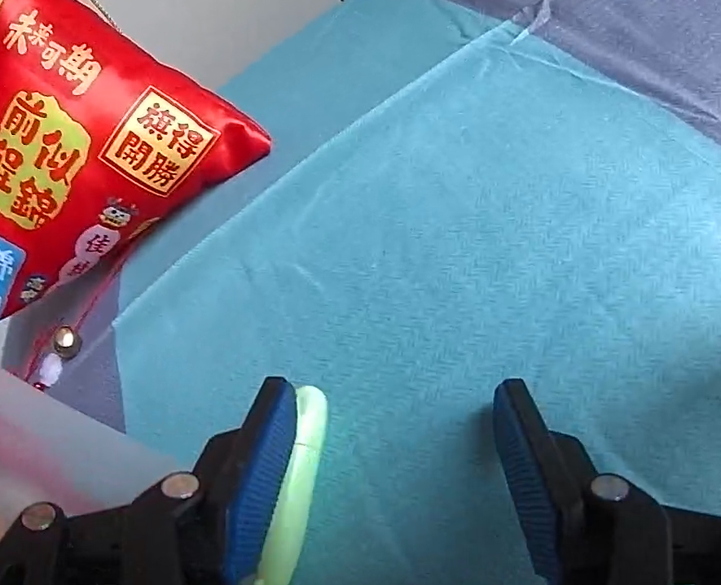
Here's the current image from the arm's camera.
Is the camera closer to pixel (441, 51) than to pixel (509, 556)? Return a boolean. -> false
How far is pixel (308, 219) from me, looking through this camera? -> approx. 20.7 cm
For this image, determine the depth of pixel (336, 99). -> approx. 24.9 cm
